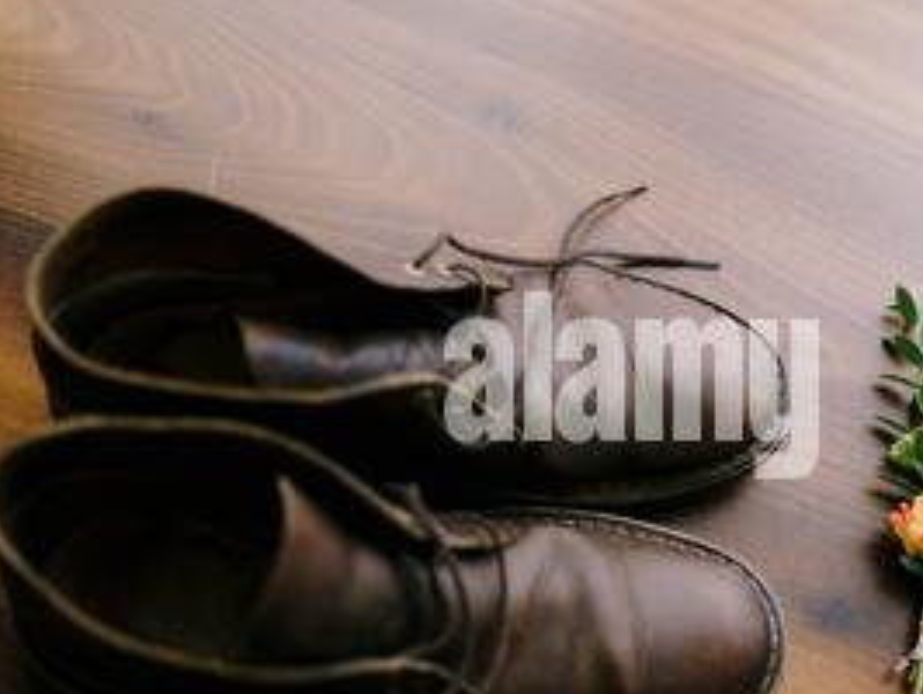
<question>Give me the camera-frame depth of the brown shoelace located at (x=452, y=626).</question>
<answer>69.3 centimetres</answer>
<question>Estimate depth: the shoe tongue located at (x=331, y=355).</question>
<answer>71.6 centimetres</answer>
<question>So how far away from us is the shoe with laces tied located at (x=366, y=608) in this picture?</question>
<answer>67.5 centimetres</answer>
